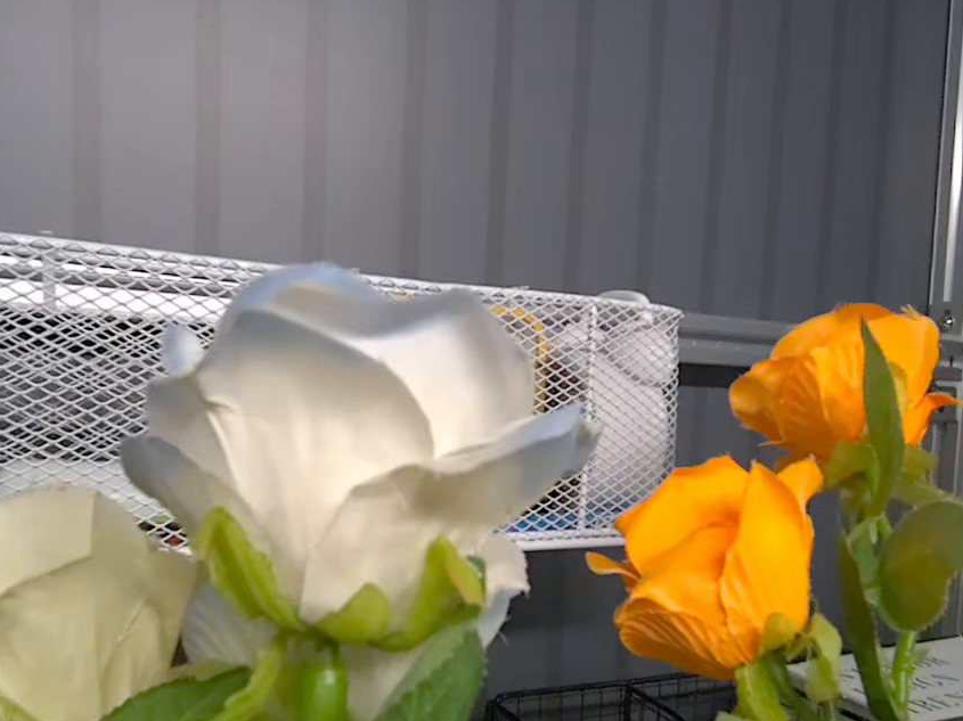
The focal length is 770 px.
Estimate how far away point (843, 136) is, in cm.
55.5
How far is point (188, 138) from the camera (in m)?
0.384
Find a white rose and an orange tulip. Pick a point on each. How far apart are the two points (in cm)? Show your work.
White rose: at (39, 627), depth ~ 15.1 cm
Orange tulip: at (715, 570), depth ~ 21.6 cm
Difference across the image ~ 15.9 cm
Depth difference = 21.6 - 15.1 = 6.5 cm
Distance = sqrt(difference across the image**2 + depth difference**2) = sqrt(15.9**2 + 6.5**2) = 17.2 cm
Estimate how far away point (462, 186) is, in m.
0.442
